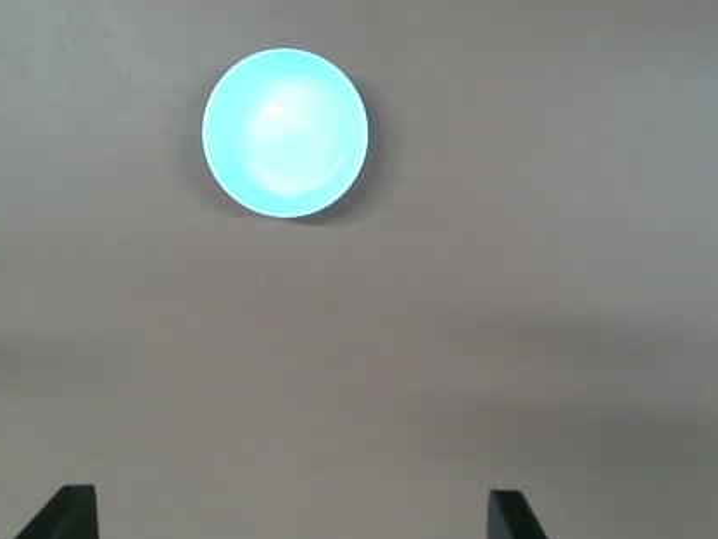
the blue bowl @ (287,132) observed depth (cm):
51.8
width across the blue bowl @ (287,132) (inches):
4.9
